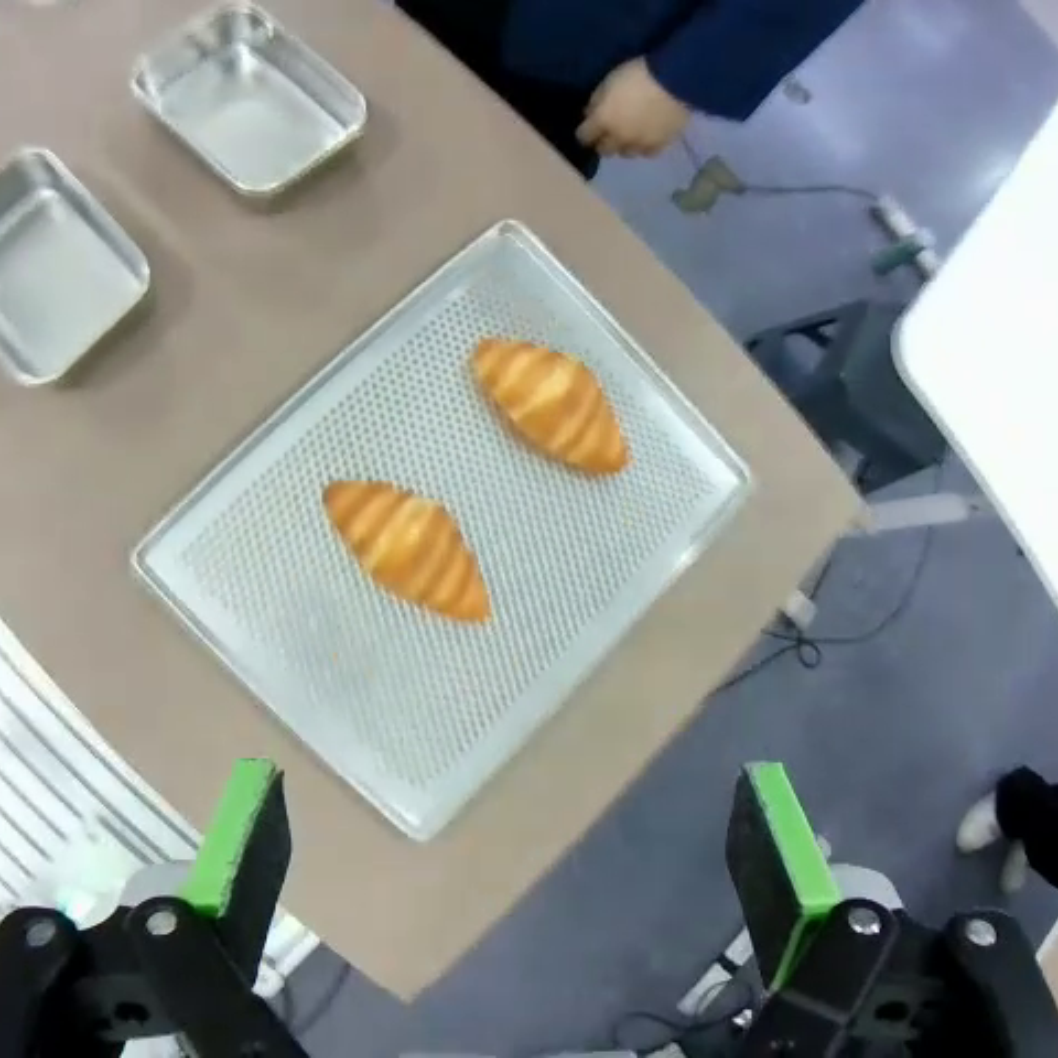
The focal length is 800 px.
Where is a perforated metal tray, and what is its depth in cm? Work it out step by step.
Location: (413, 704)
Edges: (271, 706), (632, 344)
Size in pixels = sqrt((632 - 271)**2 + (706 - 344)**2) = 511 px
True size ~ 40.6 cm
Distance from the camera = focal length * true size / size in pixels = 800 * 40.6 / 511 = 63.6 cm
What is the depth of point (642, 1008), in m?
1.566
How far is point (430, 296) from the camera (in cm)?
60.7
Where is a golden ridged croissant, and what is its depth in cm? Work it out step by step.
Location: (404, 538)
Edges: (346, 481), (483, 618)
Size in pixels = sqrt((483 - 346)**2 + (618 - 481)**2) = 194 px
True size ~ 14.0 cm
Distance from the camera = focal length * true size / size in pixels = 800 * 14.0 / 194 = 57.7 cm
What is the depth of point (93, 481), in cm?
53.9
